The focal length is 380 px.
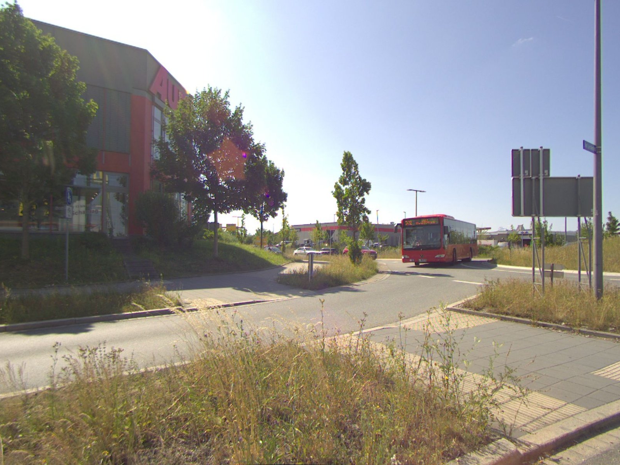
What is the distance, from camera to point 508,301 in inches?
307

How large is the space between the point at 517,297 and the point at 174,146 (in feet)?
45.5

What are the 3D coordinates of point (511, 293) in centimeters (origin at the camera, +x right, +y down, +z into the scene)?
(416, 120, 809)

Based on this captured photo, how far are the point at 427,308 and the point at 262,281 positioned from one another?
6.63 metres

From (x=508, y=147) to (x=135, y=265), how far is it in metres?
13.2

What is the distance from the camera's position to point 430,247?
73.9 ft

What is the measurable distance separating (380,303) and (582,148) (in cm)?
497

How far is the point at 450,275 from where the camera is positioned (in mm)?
15423

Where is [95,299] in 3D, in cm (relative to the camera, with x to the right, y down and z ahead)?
(-480, 145, 832)

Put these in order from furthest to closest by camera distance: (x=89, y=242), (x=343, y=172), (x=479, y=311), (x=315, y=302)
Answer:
(x=343, y=172) → (x=89, y=242) → (x=315, y=302) → (x=479, y=311)

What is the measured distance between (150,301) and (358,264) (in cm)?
1073

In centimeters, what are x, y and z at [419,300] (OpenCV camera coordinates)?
(265, 158, 937)

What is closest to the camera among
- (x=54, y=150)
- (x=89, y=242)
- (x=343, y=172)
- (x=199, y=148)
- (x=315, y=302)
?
(x=315, y=302)

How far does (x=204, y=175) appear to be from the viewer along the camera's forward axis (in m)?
16.5

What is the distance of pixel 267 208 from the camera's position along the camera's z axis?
32138mm

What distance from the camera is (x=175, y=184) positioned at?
1668 cm

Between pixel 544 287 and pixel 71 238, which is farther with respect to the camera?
pixel 71 238

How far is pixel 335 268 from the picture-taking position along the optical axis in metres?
15.5

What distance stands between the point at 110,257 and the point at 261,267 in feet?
22.2

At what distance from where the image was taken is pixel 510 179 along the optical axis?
9275mm

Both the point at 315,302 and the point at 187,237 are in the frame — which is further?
the point at 187,237

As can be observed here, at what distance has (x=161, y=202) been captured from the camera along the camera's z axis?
20122mm

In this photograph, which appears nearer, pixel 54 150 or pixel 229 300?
pixel 229 300
